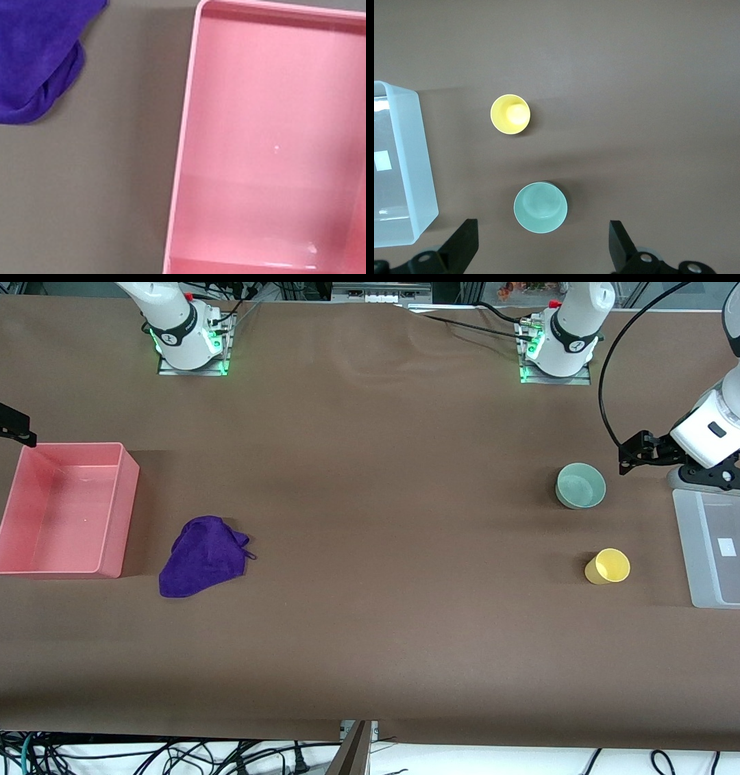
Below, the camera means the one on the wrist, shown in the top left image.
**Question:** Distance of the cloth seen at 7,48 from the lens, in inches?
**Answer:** approx. 21.8 inches

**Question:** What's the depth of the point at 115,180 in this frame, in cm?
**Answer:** approx. 61.2 centimetres

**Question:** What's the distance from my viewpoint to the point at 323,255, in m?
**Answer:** approx. 0.653 metres

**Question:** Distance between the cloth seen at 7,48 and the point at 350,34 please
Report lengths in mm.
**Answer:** approx. 377 millimetres

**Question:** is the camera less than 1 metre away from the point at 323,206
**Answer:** yes

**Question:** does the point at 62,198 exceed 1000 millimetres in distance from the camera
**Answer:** no

